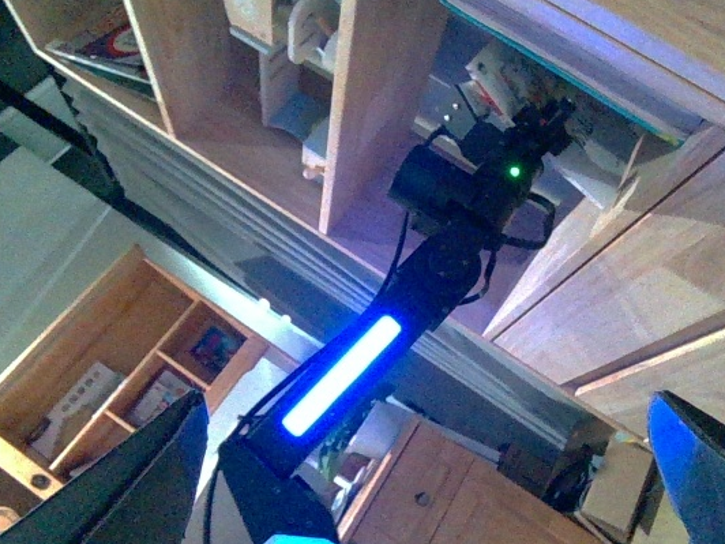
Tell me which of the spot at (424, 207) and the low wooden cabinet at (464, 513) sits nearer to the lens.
The spot at (424, 207).
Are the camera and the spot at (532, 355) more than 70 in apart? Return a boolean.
False
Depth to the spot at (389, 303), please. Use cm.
45.8 cm.
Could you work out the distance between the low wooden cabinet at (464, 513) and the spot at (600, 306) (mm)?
1140 mm.
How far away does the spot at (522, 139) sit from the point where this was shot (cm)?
51.4 cm.
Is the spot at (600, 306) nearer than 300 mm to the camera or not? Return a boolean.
False
